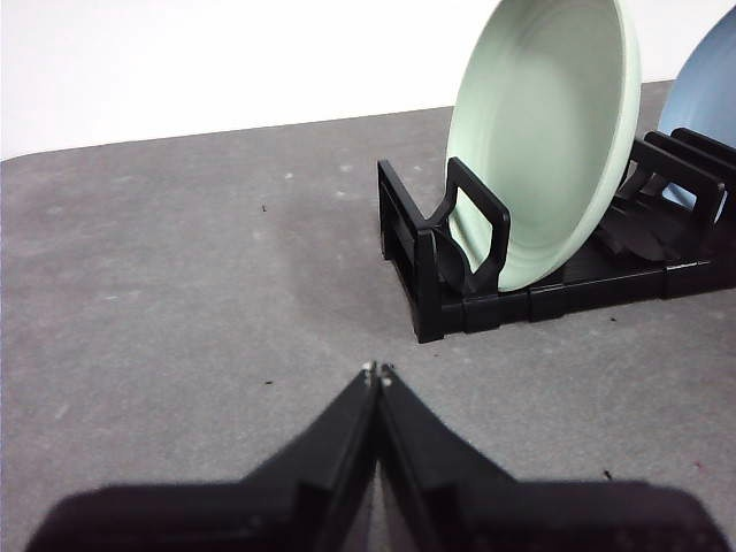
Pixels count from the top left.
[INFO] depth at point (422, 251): 30.0 cm
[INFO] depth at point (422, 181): 54.3 cm
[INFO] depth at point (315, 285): 38.7 cm
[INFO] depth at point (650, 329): 32.4 cm
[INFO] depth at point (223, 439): 27.0 cm
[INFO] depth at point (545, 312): 33.5 cm
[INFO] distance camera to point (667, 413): 26.9 cm
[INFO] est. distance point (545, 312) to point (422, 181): 24.9 cm
